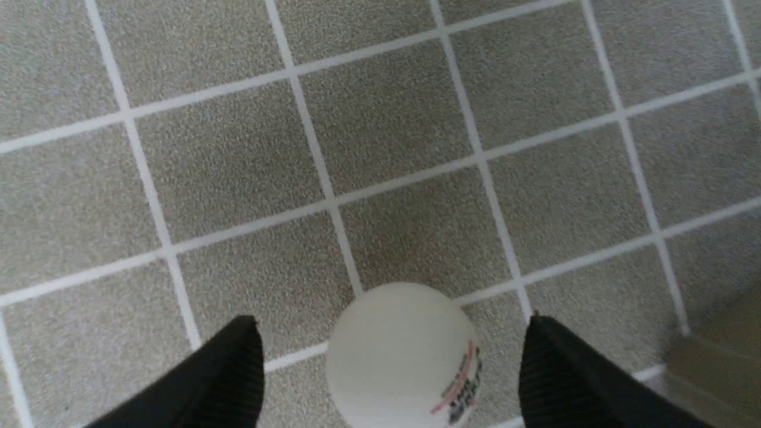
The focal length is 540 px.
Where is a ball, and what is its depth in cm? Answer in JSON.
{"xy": [402, 366], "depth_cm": 12.4}
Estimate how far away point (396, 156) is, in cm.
16.0
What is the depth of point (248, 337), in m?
0.104
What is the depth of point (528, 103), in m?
0.165
